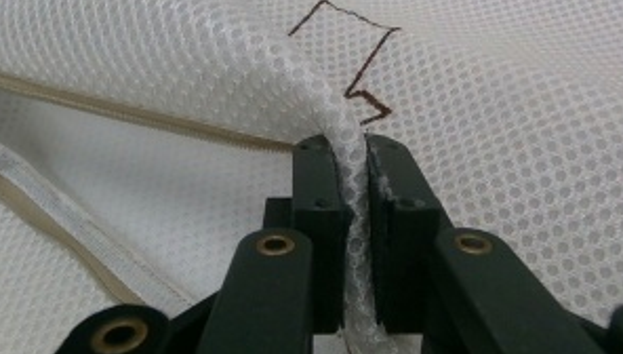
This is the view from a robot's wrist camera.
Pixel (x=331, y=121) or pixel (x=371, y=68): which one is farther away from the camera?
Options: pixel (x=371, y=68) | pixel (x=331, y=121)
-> pixel (x=371, y=68)
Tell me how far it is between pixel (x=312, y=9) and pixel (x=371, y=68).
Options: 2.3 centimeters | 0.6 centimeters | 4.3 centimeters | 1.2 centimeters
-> 4.3 centimeters
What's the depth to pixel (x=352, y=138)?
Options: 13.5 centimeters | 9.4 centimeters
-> 9.4 centimeters
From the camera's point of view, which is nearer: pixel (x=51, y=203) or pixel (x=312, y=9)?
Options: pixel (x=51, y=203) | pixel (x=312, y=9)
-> pixel (x=51, y=203)
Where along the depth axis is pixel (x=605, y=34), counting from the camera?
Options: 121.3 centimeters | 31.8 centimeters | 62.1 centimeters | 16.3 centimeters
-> 16.3 centimeters
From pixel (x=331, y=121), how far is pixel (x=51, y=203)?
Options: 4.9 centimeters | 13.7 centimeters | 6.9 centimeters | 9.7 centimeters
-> 9.7 centimeters
